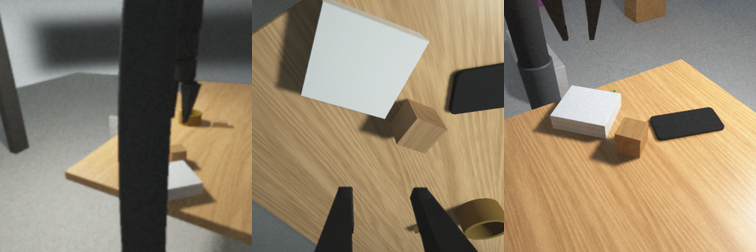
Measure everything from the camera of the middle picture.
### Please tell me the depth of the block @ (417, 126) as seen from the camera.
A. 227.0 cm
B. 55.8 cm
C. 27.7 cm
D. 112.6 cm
C.

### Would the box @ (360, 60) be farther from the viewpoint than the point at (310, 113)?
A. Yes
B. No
B.

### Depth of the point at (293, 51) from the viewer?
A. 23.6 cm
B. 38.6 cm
A.

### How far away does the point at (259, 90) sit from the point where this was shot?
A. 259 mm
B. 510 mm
A.

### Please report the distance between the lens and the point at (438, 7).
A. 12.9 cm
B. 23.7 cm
B.

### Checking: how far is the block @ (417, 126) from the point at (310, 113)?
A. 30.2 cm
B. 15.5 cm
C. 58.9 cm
B.

